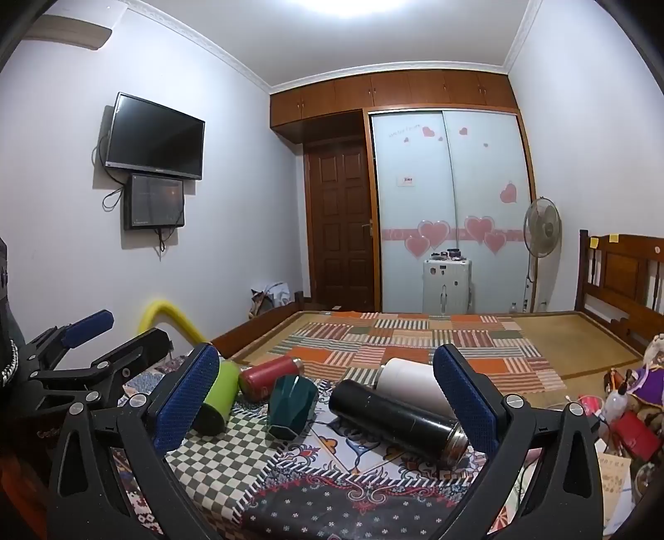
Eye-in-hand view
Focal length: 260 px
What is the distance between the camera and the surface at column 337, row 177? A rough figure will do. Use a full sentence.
From where the picture was taken, the surface at column 337, row 177 is about 9 ft away.
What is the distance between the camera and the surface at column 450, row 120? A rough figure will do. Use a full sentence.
From where the picture was taken, the surface at column 450, row 120 is about 6 ft away.
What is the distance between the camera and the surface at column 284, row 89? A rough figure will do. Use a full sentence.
From where the picture was taken, the surface at column 284, row 89 is about 7 ft away.
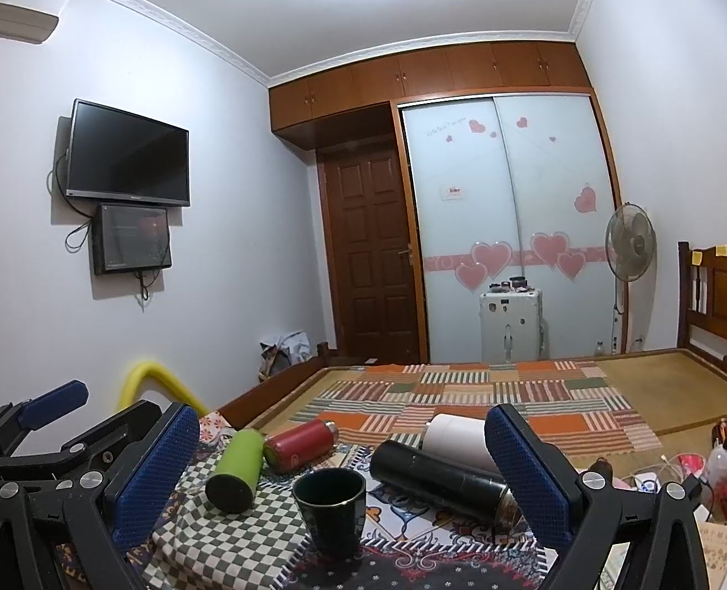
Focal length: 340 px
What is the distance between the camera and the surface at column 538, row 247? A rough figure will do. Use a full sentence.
From where the picture was taken, the surface at column 538, row 247 is about 7 ft away.
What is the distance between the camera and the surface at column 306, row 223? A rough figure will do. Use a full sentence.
From where the picture was taken, the surface at column 306, row 223 is about 10 ft away.
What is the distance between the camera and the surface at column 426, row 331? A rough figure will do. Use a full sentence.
From where the picture was taken, the surface at column 426, row 331 is about 8 ft away.
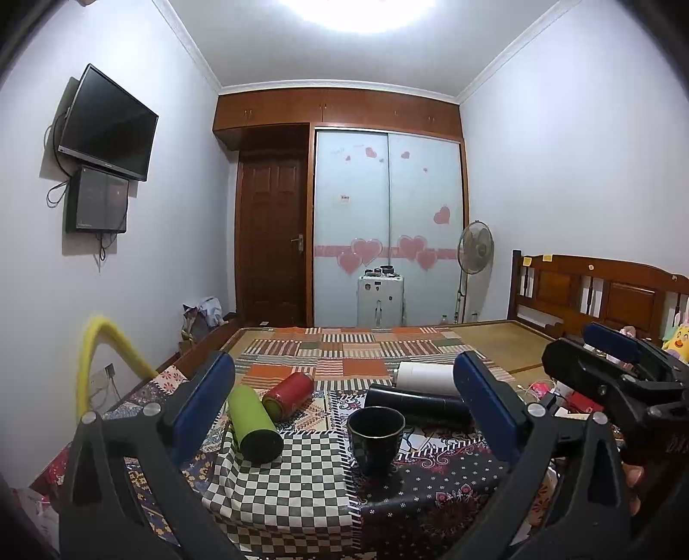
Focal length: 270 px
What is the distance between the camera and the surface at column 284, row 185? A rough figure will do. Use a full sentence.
From where the picture was taken, the surface at column 284, row 185 is about 9 ft away.
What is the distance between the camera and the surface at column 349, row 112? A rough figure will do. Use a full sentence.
From where the picture was taken, the surface at column 349, row 112 is about 7 ft away.
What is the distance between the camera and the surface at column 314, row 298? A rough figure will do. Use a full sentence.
From where the picture was taken, the surface at column 314, row 298 is about 8 ft away.
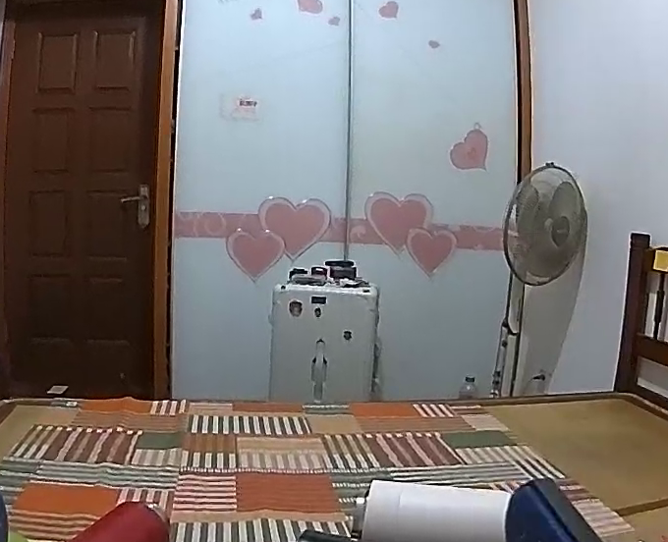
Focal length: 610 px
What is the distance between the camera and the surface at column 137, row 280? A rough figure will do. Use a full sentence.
From where the picture was taken, the surface at column 137, row 280 is about 9 ft away.
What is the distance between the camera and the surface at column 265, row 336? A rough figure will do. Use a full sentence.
From where the picture was taken, the surface at column 265, row 336 is about 8 ft away.
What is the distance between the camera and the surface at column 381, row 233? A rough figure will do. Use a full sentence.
From where the picture was taken, the surface at column 381, row 233 is about 8 ft away.
